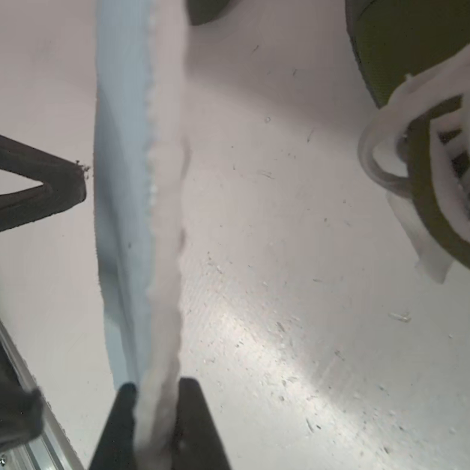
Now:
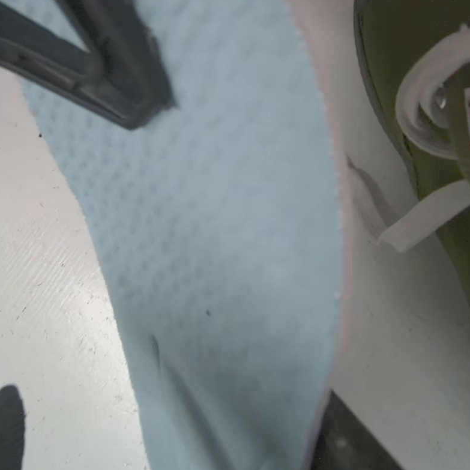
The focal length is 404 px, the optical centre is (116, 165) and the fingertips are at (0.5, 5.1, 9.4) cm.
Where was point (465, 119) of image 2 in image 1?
[430, 166]
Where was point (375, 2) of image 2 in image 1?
[365, 21]
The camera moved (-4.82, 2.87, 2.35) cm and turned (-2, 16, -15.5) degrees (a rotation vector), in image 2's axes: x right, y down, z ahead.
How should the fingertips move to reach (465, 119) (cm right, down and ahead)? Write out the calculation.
In image 1: (430, 166)
Lens distortion: small
Without the rotation = (430, 166) rotated by (2, -16, 15.5) degrees = (271, 210)
Disparity in x = 271 - 465 = -194 px
Pixels from centre = 271 - 116 = 155 px
Depth = (focal length · move right - pixels from centre · move ahead) / disparity = (404 · (-4.82) - 155 · 2.35) / (-194) = (-1947.28 - 364.25) / (-194) = -2311.53 / (-194) = 11.9 cm
Right of the camera = (x - centre x) · depth / focal length = (465 - 116) · 11.9 / 404 = 10.3 cm
Down from the camera = (y - centre y) · depth / focal length = (119 - 165) · 11.9 / 404 = -1.4 cm
From the fingertips = (right, down, depth) - fingertips = (10.3, -1.4, 11.9) - (0.5, 5.1, 9.4) = (9.8, -6.5, 2.5) cm
Would closing now pinch that exact spot? no
